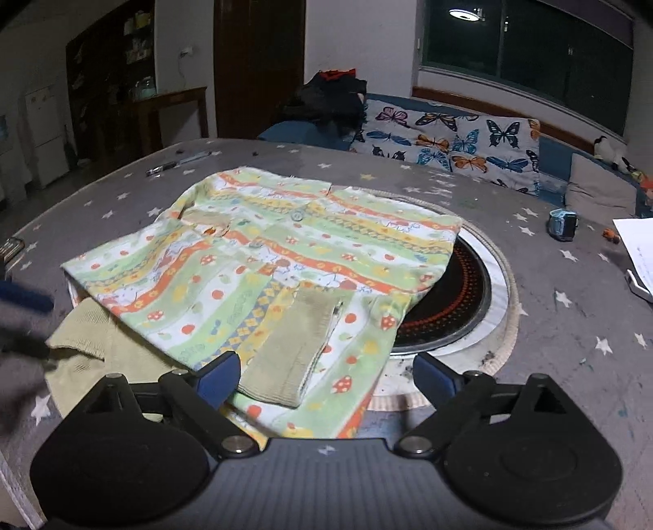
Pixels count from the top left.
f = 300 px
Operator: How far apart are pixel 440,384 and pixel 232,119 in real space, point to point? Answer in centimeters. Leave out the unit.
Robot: 282.2
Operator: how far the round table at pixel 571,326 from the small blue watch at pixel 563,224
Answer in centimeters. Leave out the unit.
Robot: 20.0
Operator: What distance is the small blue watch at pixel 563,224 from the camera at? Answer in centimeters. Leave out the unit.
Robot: 33.0
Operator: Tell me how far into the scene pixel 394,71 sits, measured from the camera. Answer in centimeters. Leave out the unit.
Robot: 167.8
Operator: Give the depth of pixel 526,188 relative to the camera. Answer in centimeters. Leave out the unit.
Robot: 147.8
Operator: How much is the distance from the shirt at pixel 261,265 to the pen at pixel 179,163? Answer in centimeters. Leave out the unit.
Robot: 41.8
